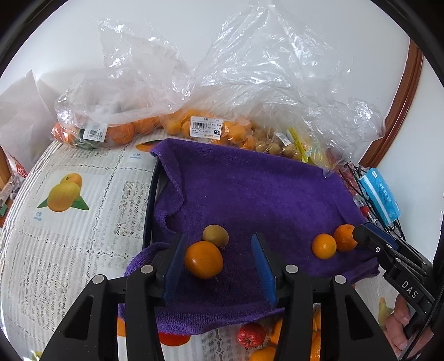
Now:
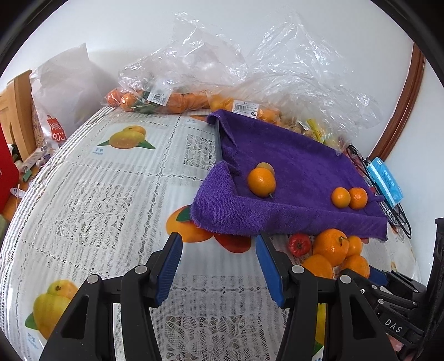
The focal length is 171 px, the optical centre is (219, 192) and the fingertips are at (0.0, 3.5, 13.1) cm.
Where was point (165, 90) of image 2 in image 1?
[102, 122]
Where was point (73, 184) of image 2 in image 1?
[22, 259]
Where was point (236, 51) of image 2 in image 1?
[174, 58]
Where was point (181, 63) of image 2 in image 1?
[116, 83]
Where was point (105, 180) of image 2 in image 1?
[45, 257]
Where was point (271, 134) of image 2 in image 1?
[237, 162]
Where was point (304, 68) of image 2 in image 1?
[277, 72]
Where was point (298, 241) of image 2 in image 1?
[246, 336]
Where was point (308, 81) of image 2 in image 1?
[284, 92]
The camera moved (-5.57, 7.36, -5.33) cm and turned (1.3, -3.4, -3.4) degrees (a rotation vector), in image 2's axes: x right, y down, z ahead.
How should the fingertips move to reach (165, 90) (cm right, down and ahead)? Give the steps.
Same point in image 1: (102, 122)
Lens distortion: too large to triangulate
Depth by eye ≈ 25.1 cm
Right of the camera ≈ -9.4 cm
Down from the camera ≈ -18.0 cm
Offset = (right, down, depth) − fingertips = (-9.4, -18.0, 25.1) − (0.0, 3.5, 13.1) = (-9.4, -21.5, 12.0) cm
Is that point where the fingertips would close? no
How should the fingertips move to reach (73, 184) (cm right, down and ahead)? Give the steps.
Same point in image 1: (22, 259)
Lens distortion: too large to triangulate
Depth by eye ≈ 14.1 cm
Right of the camera ≈ -16.5 cm
Down from the camera ≈ -0.9 cm
Offset = (right, down, depth) − fingertips = (-16.5, -0.9, 14.1) − (0.0, 3.5, 13.1) = (-16.5, -4.4, 1.0) cm
Is that point where the fingertips would close? no
